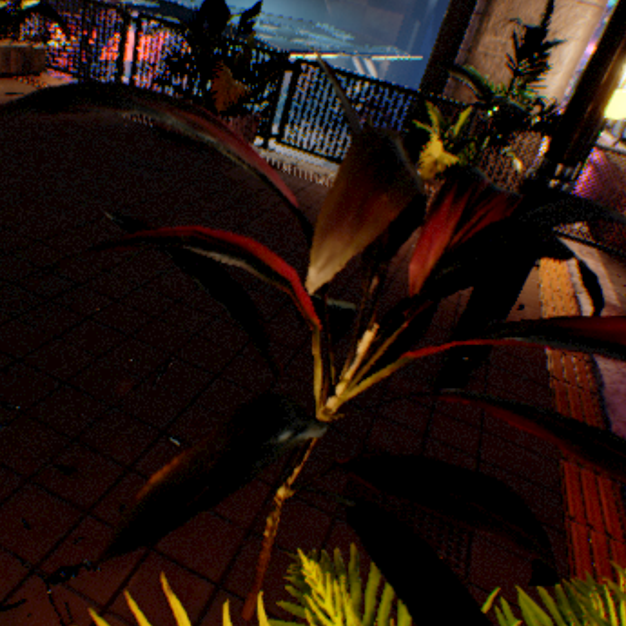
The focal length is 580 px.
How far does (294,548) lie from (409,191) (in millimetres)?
2089

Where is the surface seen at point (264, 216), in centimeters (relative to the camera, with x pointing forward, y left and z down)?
(575, 52, -94)

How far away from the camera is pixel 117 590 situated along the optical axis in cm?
192

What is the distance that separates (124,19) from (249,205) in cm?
432

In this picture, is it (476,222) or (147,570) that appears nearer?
(476,222)

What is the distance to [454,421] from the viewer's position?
3.50 meters

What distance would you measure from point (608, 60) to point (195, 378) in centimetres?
249

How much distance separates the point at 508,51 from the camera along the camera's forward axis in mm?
7888

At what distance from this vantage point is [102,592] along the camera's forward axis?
1.89 metres

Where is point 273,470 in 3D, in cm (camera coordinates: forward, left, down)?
(267, 20, 73)

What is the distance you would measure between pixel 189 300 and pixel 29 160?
2.80 meters

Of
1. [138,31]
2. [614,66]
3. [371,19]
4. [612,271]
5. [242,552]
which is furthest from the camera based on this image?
[371,19]

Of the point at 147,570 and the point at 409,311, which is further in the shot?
the point at 147,570

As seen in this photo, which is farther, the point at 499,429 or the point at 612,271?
the point at 612,271

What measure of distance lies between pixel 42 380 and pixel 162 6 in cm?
2118

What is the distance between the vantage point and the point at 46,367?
280 cm

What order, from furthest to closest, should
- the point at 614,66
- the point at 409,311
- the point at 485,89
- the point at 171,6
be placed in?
the point at 171,6 > the point at 485,89 > the point at 614,66 > the point at 409,311

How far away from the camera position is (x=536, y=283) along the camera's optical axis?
6.19 m

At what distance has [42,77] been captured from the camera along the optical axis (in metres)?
8.68

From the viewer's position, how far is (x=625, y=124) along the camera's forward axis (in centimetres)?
1156

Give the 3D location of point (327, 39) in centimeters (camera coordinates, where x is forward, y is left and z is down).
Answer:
(3264, -54, -1505)

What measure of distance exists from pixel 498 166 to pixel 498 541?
6653 mm

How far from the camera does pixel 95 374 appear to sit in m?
2.87
